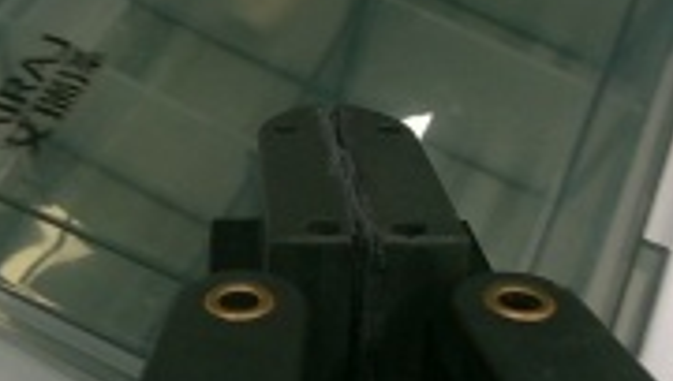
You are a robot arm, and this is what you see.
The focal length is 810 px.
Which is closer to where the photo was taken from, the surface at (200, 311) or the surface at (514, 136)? The surface at (200, 311)
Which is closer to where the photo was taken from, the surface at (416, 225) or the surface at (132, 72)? The surface at (416, 225)
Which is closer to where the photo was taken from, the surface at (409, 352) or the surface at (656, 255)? The surface at (409, 352)
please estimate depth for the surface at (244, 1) 21.0cm
